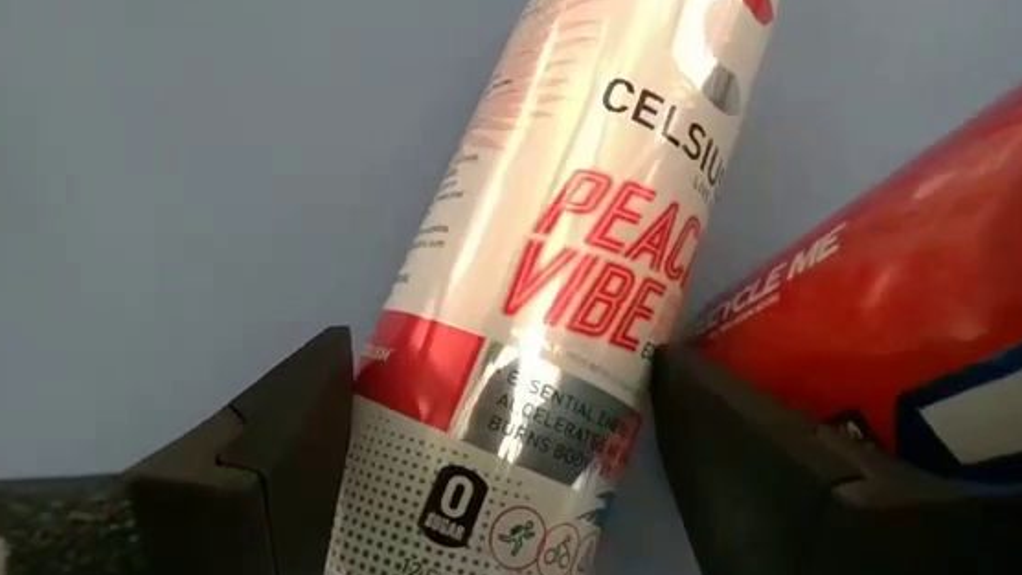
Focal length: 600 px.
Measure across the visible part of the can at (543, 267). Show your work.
True span ≈ 4.7 cm
Edges: (420, 226), (674, 311)
Span in pixels = √((674 - 420)² + (311 - 226)²) = 268 px
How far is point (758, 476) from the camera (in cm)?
7.6
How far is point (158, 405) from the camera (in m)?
0.141
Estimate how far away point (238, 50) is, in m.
0.156
